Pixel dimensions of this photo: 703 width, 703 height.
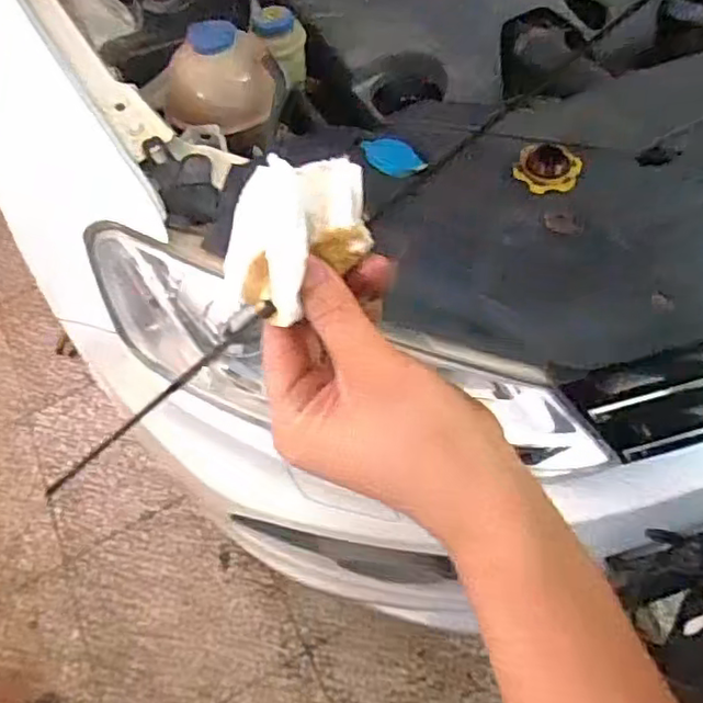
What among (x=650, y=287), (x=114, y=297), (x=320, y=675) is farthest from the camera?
(x=320, y=675)

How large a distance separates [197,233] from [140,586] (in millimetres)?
1037

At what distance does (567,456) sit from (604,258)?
0.198 metres

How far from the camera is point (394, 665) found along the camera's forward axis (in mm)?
1391

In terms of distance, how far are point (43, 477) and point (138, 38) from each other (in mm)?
1103

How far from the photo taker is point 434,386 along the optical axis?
28.4 centimetres

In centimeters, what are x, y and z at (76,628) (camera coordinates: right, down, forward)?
(-55.9, 54.2, 143.0)

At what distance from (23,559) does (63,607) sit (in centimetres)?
14.0

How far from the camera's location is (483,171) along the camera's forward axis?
71.6 cm

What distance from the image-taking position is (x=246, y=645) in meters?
1.417

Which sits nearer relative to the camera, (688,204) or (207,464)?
(688,204)

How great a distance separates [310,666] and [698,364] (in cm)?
101.3

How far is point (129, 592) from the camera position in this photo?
1.462m

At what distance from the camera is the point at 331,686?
54.16 inches

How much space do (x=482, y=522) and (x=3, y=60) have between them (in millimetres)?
914

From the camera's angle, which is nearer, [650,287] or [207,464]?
[650,287]

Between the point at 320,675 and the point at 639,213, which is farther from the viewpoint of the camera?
the point at 320,675

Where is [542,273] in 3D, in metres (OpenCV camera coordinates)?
(0.179, -0.080, 0.659)

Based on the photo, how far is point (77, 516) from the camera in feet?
5.057

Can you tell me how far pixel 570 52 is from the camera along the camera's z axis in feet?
2.992

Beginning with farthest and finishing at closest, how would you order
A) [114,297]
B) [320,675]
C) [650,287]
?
1. [320,675]
2. [114,297]
3. [650,287]

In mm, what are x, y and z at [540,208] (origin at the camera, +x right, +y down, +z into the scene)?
(188, -148, 684)

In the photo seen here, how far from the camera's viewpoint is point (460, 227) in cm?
67.7
